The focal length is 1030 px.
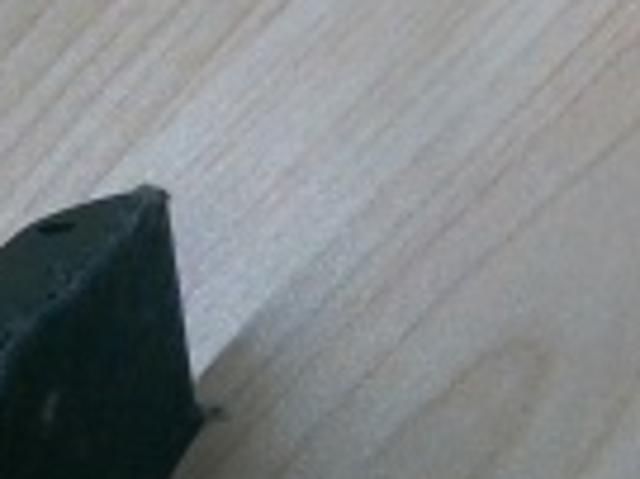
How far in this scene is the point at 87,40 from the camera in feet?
0.413

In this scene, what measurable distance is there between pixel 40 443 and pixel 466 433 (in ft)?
0.146

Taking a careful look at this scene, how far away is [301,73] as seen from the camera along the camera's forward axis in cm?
11.9

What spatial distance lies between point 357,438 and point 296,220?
2.5cm

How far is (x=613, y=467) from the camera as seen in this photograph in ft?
0.307

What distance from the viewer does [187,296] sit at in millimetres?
109

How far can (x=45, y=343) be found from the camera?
0.222 feet

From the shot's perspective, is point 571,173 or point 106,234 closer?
point 106,234

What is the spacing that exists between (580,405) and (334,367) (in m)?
0.025

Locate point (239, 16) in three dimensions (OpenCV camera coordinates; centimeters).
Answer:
(-0.9, -2.6, 12.4)

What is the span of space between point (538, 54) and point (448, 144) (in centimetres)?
1.6

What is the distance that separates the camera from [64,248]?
0.076 metres

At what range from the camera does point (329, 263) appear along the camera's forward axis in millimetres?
108

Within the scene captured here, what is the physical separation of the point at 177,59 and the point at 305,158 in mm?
20

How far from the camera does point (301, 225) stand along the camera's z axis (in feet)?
0.363

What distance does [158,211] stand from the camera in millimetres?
86

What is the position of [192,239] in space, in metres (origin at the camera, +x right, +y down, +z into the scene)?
(-0.013, 0.000, 0.112)

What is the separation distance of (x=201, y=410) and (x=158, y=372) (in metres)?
0.019

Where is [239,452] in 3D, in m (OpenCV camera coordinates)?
(-0.007, 0.020, 0.101)
